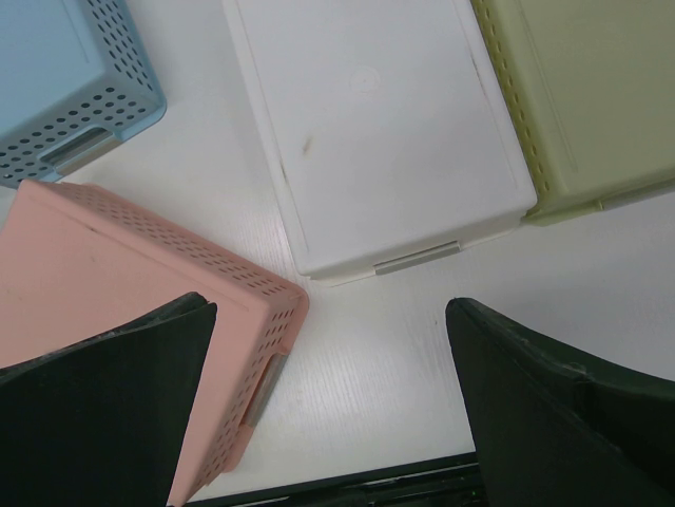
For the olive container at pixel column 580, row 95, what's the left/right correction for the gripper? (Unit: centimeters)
For the olive container at pixel column 580, row 95: 18.3 centimeters right.

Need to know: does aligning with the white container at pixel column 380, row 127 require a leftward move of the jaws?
Nope.

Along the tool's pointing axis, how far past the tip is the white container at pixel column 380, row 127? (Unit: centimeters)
20.0 centimeters or so.

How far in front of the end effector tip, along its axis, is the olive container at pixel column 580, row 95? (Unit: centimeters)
20.1 centimeters along the approach axis.

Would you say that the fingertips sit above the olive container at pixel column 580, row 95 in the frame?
Nope.

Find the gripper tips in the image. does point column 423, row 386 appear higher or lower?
In the image, point column 423, row 386 appears lower than the gripper tips.

